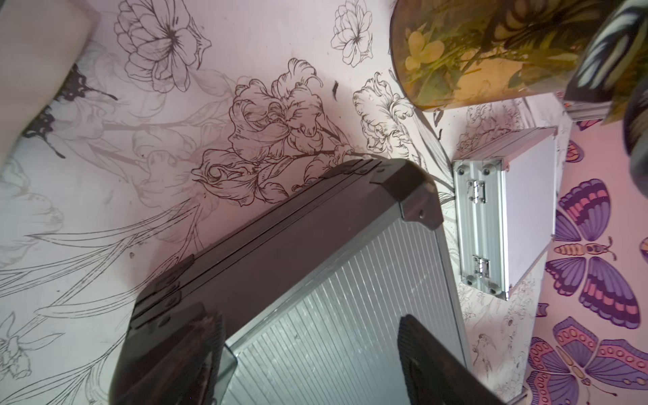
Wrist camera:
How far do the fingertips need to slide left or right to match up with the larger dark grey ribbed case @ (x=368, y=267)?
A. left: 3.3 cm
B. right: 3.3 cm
B

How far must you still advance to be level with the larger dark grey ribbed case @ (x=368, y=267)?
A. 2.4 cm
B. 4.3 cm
B

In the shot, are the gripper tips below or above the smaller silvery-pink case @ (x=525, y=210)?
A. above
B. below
B

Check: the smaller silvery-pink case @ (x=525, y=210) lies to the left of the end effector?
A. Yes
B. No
B

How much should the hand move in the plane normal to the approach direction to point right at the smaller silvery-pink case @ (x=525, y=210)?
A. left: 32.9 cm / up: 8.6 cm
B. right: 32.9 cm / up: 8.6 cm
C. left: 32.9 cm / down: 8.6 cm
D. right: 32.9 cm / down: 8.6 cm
D

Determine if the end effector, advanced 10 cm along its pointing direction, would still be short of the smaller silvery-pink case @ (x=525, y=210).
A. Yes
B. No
A

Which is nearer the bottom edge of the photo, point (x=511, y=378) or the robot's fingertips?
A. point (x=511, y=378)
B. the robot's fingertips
A

